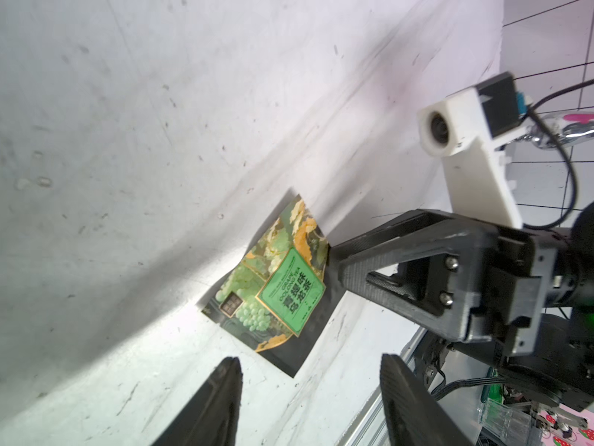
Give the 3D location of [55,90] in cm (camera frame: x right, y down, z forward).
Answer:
(-7.6, -3.9, 8.1)

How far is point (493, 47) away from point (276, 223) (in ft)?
1.42

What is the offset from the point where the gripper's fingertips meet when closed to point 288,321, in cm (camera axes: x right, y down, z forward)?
(-0.8, 0.8, 6.4)

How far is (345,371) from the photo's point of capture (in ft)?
0.70

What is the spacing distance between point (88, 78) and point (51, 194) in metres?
0.04

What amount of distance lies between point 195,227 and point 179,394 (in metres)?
0.08

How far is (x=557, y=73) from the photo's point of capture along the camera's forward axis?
38.5 centimetres

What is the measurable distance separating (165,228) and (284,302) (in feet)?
0.26

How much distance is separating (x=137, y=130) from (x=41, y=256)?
5.1 cm

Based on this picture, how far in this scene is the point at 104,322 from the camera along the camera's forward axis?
10.0 cm

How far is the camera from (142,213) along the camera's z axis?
101 mm

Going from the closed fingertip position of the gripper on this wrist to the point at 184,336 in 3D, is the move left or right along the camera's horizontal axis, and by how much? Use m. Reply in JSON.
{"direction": "left", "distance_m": 0.057}

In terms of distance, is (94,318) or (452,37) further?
(452,37)

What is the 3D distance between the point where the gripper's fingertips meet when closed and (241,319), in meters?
0.05

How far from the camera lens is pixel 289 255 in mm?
152

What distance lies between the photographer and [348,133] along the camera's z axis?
171 mm

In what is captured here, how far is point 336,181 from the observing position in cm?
17.2

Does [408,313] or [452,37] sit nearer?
[408,313]

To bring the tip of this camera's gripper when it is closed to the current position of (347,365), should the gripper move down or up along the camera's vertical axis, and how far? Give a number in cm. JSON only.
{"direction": "down", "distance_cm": 6.5}

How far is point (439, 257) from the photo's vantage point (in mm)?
146

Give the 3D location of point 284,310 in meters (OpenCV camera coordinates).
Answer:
(-0.007, 0.051, 0.155)

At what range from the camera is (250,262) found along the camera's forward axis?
0.453 feet

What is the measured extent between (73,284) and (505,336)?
7.96 inches

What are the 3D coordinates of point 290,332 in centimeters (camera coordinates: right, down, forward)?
(-0.4, 6.6, 16.2)

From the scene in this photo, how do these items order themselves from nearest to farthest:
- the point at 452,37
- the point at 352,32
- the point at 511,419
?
the point at 352,32 → the point at 452,37 → the point at 511,419

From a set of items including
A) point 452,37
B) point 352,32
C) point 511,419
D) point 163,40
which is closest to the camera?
point 163,40
